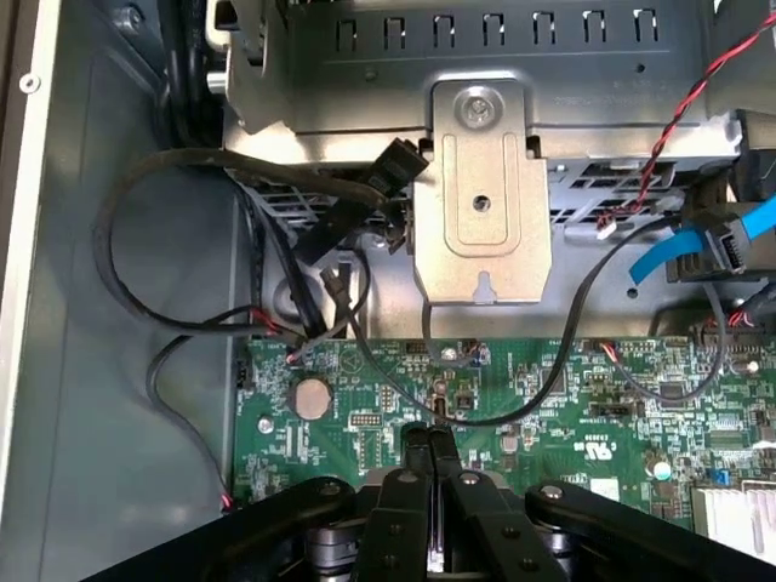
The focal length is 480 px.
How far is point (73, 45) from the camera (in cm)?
13.5
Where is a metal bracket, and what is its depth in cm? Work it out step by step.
Location: (483, 251)
Edge pixels: (483, 83), (483, 302)
Apparent size = 302 - 83 = 219 px
Physical size ~ 8.2 cm
Distance from the camera = focal length * physical size / apparent size = 480 * 8.2 / 219 = 18.0 cm
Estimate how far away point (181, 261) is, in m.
0.199
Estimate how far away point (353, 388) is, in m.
0.248
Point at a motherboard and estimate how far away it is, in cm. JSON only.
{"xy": [321, 415], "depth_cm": 24.2}
